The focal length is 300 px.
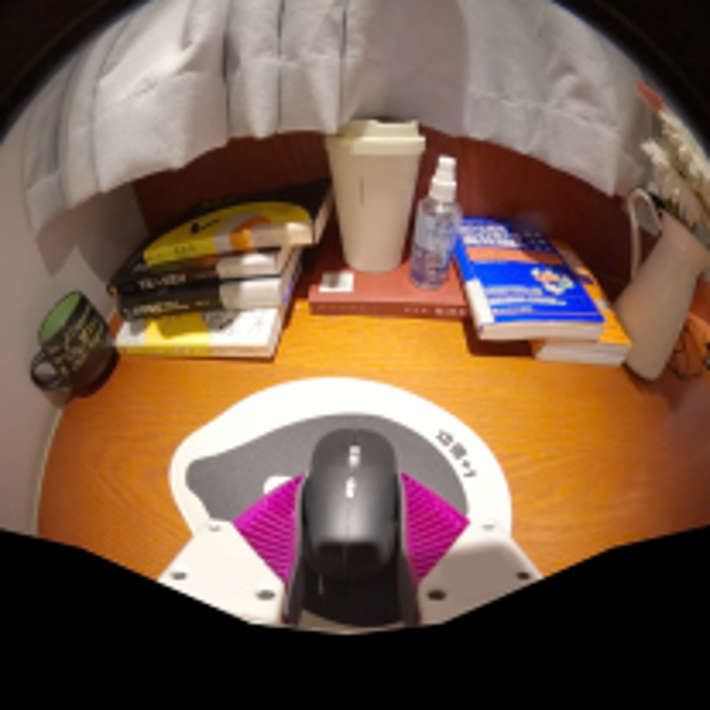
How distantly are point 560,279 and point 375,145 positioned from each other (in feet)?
0.782

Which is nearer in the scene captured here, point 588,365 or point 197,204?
point 588,365

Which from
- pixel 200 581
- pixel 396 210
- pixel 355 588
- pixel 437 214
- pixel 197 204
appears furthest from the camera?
pixel 197 204

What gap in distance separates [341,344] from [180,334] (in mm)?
168

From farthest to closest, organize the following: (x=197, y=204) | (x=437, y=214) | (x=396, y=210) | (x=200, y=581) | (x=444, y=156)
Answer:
(x=197, y=204), (x=444, y=156), (x=396, y=210), (x=437, y=214), (x=200, y=581)

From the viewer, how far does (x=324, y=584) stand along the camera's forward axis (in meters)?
0.154

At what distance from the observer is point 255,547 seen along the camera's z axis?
0.273 ft

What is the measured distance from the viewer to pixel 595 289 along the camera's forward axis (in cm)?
29.6

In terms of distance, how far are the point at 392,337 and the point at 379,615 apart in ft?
0.798

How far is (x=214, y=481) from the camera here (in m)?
0.200

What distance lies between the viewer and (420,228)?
258mm

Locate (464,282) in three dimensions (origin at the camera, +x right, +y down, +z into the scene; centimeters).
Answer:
(11.5, -7.6, 29.3)

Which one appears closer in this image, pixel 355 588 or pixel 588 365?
pixel 355 588

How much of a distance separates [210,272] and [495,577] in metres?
0.309

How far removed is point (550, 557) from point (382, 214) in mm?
334

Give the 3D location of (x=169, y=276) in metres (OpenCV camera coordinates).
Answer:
(-0.195, -0.085, 0.266)

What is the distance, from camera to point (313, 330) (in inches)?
11.80

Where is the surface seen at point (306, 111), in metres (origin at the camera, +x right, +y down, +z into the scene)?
(-0.032, -0.171, 0.154)

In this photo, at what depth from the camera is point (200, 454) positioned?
213 millimetres

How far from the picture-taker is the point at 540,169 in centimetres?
29.2

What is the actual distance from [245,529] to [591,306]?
344 millimetres

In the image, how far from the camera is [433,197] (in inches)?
9.22
